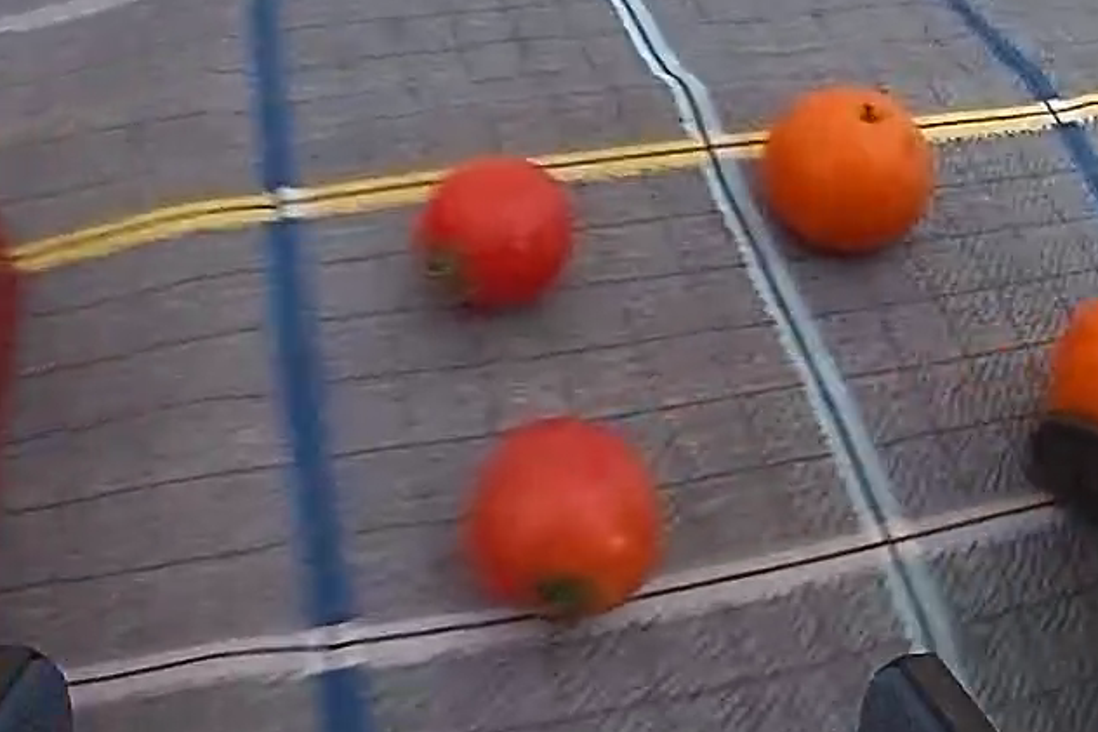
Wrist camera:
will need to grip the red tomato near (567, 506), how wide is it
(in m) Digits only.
0.031
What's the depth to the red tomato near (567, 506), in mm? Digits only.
164
